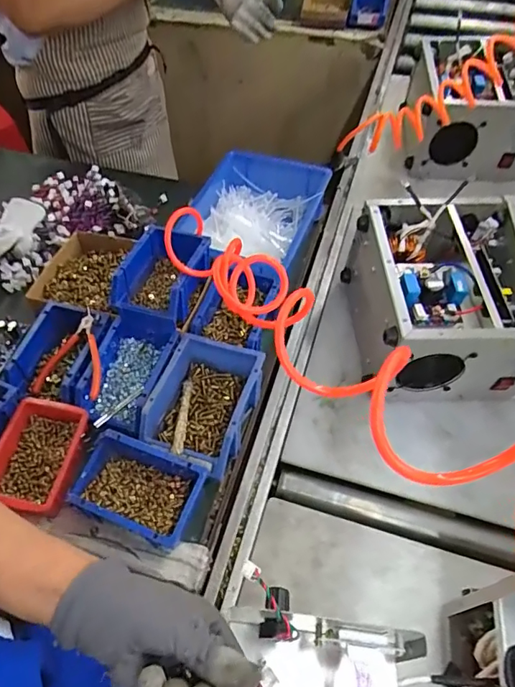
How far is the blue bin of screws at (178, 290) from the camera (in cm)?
71.1
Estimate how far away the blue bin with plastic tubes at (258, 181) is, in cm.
85.3
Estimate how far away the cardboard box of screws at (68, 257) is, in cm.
79.5
